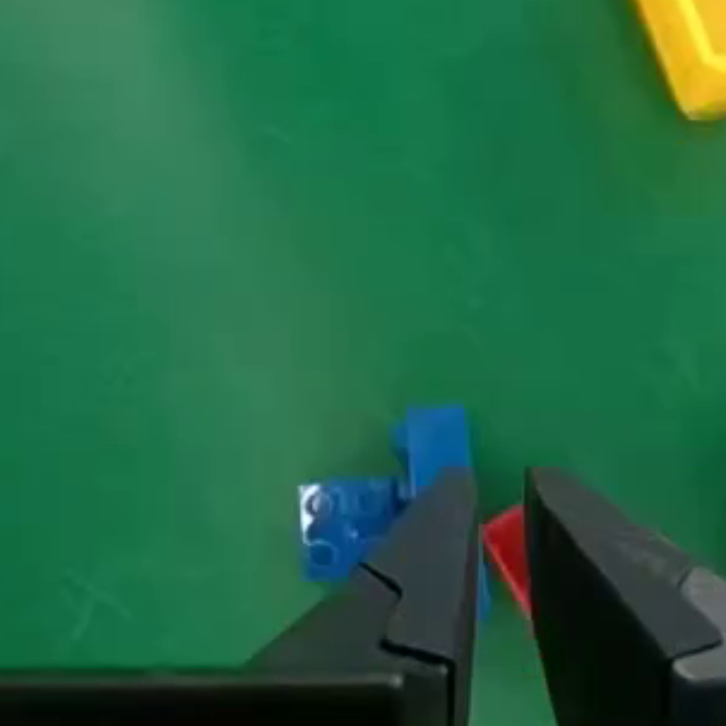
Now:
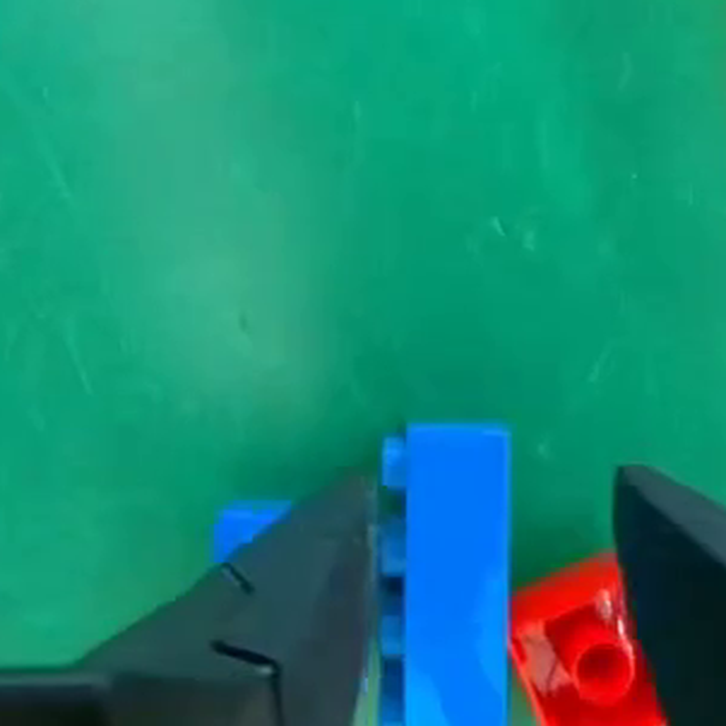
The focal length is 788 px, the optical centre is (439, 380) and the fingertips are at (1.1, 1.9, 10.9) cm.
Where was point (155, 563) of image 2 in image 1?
[259, 524]
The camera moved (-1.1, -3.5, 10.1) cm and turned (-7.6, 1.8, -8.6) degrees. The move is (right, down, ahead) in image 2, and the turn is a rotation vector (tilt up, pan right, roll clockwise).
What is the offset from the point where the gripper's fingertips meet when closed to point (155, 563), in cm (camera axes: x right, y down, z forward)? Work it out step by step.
Match in image 1: (259, 524)
Lens distortion: small
Corrected for the turn = (259, 524) rotated by (7.6, -1.8, 8.6) degrees = (224, 389)
Parallax in y = 389 - 563 = -174 px
Pixels from centre = 389 - 380 = 9 px
Depth = (focal length * move down - pixels from centre * move ahead) / parallax = (788 * (-3.5) - 9 * 10.1) / (-174) = (-2758 - 90.9) / (-174) = -2848.9 / (-174) = 16.4 cm
Right of the camera = (x - centre x) * depth / focal length = (155 - 439) * 16.4 / 788 = -5.9 cm
Down from the camera = (y - centre y) * depth / focal length = (563 - 380) * 16.4 / 788 = 3.8 cm
From the fingertips = (right, down, depth) - fingertips = (-5.9, 3.8, 16.4) - (1.1, 1.9, 10.9) = (-7.0, 1.9, 5.5) cm
Would the fingertips close on that exact spot? no
